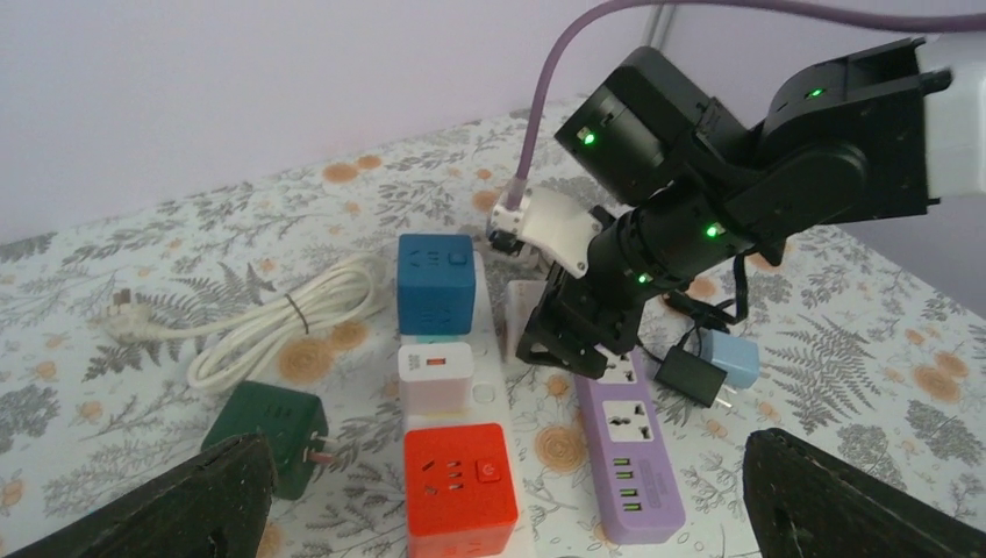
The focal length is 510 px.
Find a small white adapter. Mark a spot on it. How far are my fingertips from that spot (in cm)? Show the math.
Where the fingertips would meet: pixel (504, 459), depth ≈ 9.5 cm
Small white adapter: pixel (436, 369), depth ≈ 33.5 cm
Forward = object depth − fingertip depth = 33.5 − 9.5 = 24.0 cm
Right of the fingertips ≈ -4.1 cm
Down from the fingertips ≈ 2.6 cm
Straight-line distance = √(forward² + right² + down²) = √(24.0² + (-4.1)² + 2.6²) = 24.5 cm
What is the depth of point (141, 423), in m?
0.368
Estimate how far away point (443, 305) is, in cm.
38.7
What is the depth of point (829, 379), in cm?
47.0
